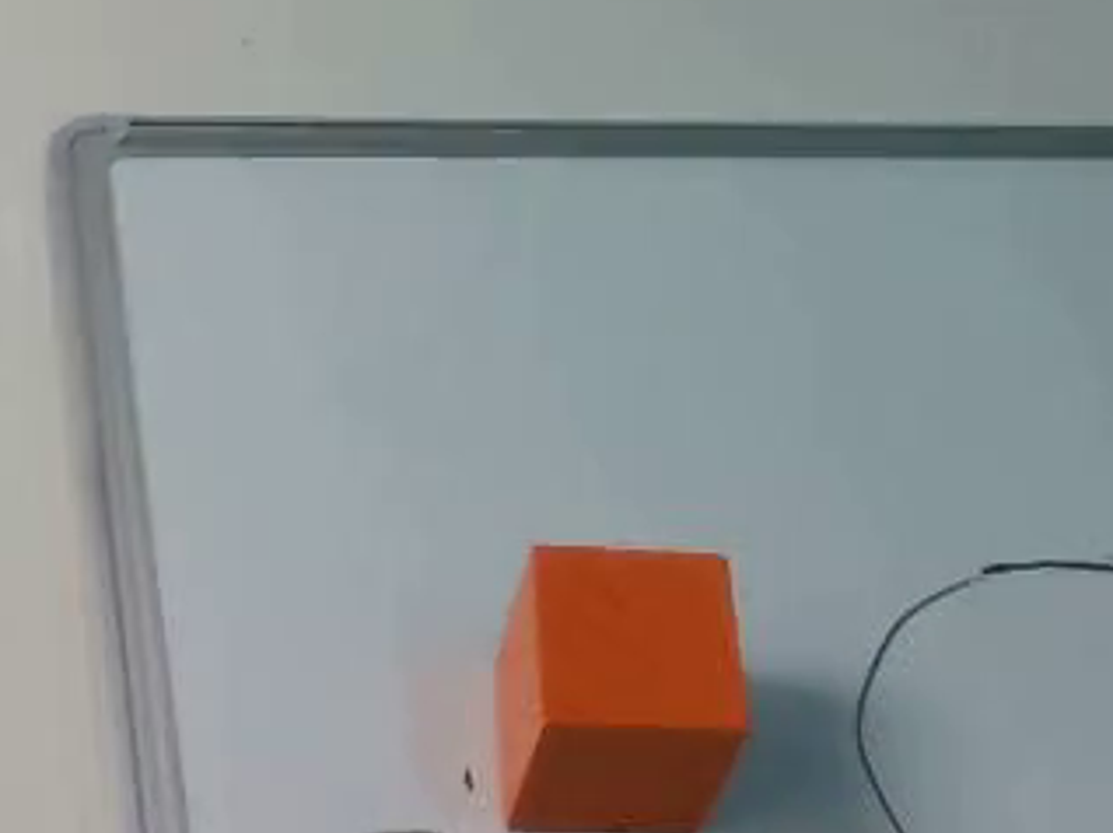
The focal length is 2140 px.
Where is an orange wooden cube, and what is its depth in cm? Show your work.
Position in the image: (624, 719)
Endpoints: (623, 551), (623, 831)
Apparent span = 831 - 551 = 280 px
Actual span ~ 6.7 cm
Depth = focal length * actual span / apparent span = 2140 * 6.7 / 280 = 51.2 cm
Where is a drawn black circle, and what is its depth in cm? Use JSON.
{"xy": [1044, 565], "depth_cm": 59.6}
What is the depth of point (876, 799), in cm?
53.4
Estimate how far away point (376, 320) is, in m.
0.61
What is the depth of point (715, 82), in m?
0.72
